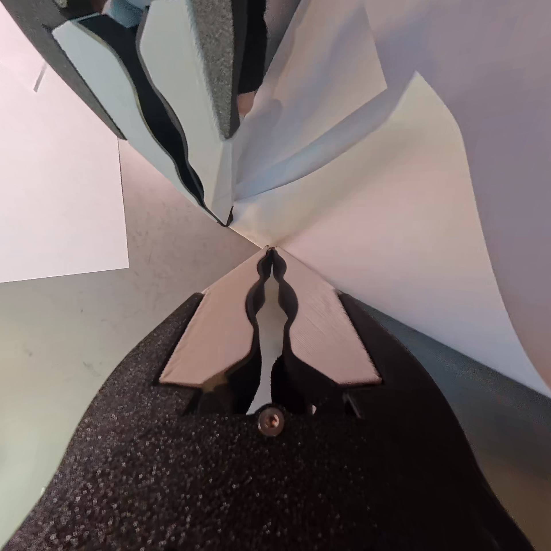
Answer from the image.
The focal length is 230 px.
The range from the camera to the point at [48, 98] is 21 centimetres.
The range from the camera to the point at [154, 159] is 12 centimetres.
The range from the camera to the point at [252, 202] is 16 centimetres.
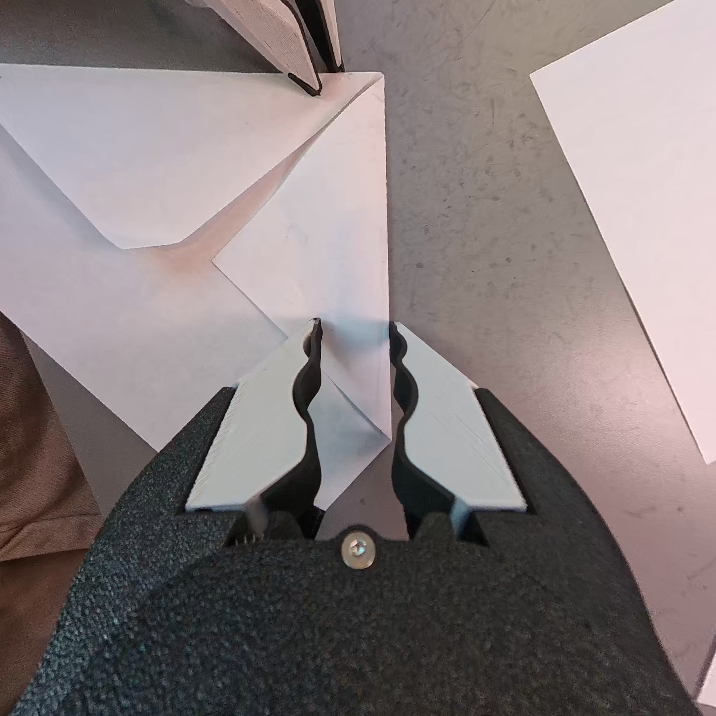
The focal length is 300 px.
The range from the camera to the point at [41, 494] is 18 centimetres.
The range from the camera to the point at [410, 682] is 4 centimetres.
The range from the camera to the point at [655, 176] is 15 centimetres.
